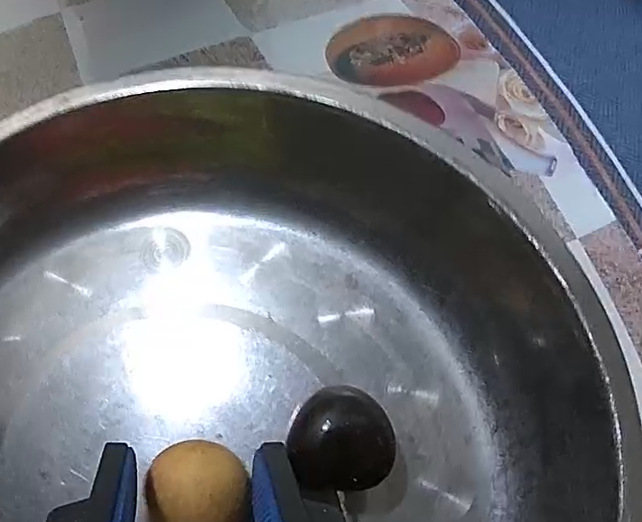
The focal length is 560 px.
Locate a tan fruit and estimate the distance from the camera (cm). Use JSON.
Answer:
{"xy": [197, 489], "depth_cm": 11.1}

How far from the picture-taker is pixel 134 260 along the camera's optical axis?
158 millimetres

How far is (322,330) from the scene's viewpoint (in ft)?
0.503

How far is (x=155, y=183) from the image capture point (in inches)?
6.32

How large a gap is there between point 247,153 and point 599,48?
17.0 cm

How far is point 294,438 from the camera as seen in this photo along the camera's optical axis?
12.6 cm

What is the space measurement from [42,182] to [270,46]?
0.326 ft

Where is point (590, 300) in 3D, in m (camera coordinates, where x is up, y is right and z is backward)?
(-0.008, 0.067, -0.126)

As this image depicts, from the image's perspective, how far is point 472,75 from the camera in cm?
19.5

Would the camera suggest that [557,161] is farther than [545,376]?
Yes

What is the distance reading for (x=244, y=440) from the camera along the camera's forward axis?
5.52 inches

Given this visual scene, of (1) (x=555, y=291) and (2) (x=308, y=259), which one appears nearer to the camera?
(1) (x=555, y=291)

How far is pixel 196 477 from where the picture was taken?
4.42 inches

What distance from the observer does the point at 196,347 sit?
5.91 inches

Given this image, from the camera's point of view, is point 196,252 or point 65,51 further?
point 65,51

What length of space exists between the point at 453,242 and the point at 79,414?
0.114 meters

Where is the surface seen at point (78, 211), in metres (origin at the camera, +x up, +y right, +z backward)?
(0.016, -0.073, -0.158)

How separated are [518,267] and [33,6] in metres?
0.228
